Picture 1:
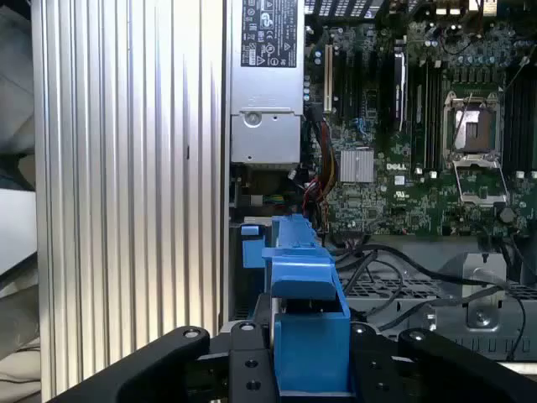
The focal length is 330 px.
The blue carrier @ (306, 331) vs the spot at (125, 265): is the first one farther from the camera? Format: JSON {"value": false}
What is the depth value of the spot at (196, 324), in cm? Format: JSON {"value_cm": 48.5}
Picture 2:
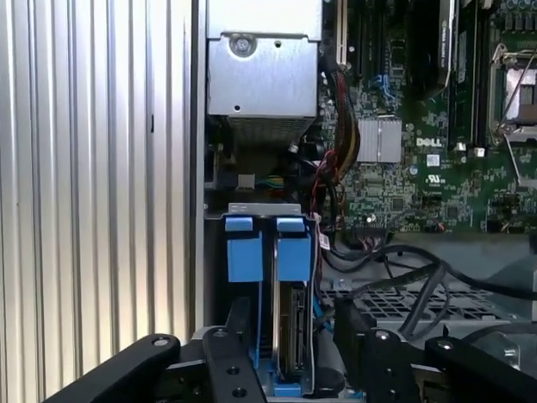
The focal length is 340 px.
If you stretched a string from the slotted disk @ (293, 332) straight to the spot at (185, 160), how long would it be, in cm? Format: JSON {"value_cm": 22.6}
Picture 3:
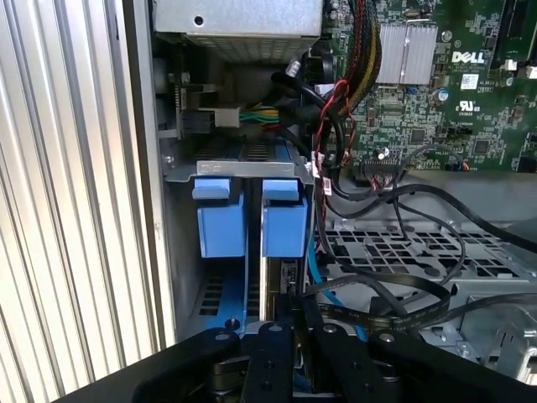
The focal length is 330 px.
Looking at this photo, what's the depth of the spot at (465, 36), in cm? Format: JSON {"value_cm": 25.6}
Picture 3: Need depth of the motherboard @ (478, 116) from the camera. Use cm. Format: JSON {"value_cm": 27.7}
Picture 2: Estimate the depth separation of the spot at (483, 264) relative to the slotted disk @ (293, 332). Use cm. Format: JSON {"value_cm": 15.1}
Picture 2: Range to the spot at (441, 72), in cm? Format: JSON {"value_cm": 27.7}
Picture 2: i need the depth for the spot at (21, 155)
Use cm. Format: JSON {"value_cm": 35.6}
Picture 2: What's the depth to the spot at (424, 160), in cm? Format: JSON {"value_cm": 34.8}
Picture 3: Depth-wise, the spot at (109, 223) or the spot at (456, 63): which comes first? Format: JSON {"value": "spot at (456, 63)"}
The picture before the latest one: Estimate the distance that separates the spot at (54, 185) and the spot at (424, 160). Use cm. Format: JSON {"value_cm": 38.9}
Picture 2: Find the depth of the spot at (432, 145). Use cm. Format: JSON {"value_cm": 34.8}
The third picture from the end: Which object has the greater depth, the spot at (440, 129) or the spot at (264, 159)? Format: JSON {"value": "spot at (440, 129)"}
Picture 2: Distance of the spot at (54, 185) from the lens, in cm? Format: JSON {"value_cm": 35.9}
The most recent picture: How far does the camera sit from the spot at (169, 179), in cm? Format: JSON {"value_cm": 14.7}
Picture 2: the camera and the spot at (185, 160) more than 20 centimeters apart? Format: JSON {"value": true}
